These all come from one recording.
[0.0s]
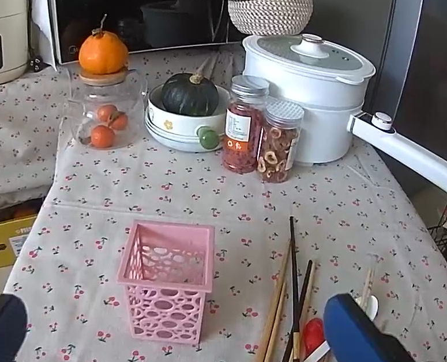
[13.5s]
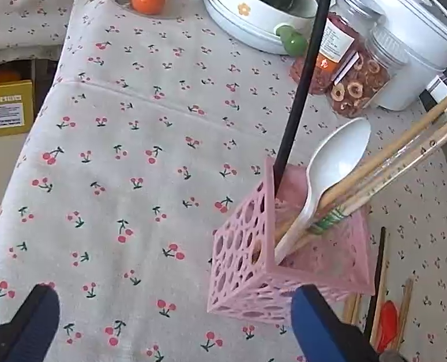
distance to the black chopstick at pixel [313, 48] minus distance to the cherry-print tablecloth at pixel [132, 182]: -4.9 inches
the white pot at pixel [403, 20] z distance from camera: 14.9 inches
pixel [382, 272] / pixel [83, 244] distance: 11.4 inches
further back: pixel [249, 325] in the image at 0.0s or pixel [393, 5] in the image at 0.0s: pixel [393, 5] in the image at 0.0s
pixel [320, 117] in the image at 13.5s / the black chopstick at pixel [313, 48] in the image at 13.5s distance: 11.3 inches
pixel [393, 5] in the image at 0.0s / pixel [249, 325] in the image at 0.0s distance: 27.1 inches
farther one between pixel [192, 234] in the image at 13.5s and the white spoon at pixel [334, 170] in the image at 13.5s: pixel [192, 234] in the image at 13.5s
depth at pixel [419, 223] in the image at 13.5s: 16.2 inches
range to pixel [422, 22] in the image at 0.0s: 23.8 inches
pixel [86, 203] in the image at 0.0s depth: 18.5 inches
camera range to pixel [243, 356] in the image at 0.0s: 12.6 inches
